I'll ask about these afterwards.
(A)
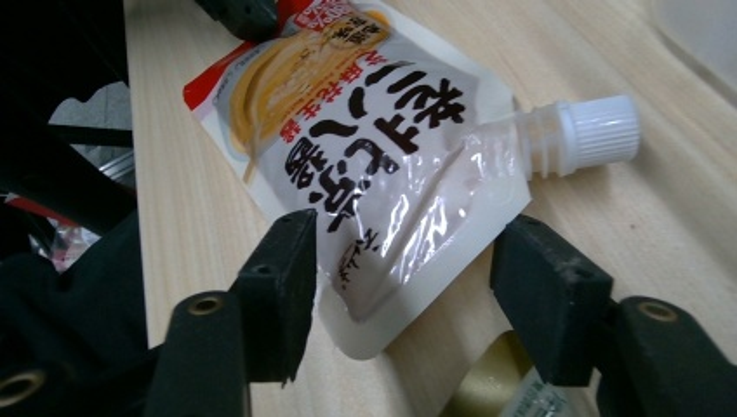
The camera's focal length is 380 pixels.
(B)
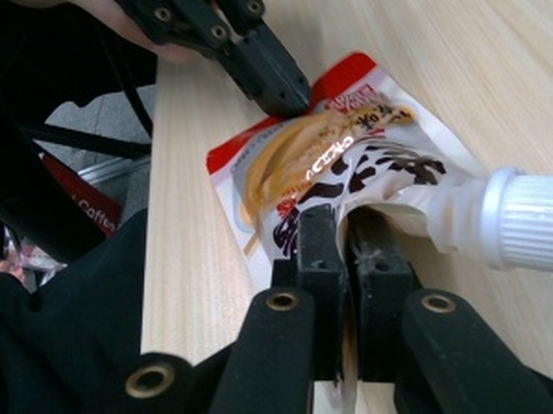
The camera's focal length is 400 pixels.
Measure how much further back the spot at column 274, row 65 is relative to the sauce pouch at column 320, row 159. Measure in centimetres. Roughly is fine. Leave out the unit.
5
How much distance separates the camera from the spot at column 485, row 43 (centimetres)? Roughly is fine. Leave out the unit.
17
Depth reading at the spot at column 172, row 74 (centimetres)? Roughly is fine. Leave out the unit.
26
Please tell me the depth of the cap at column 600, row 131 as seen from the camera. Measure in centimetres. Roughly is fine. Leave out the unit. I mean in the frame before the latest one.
10
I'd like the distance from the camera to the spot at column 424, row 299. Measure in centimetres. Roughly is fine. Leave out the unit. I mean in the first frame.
10
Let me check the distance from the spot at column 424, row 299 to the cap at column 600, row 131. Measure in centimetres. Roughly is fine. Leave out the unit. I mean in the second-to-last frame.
7
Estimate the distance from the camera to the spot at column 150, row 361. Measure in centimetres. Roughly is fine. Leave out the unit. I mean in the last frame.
6
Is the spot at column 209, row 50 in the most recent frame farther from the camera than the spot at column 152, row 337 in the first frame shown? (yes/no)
yes
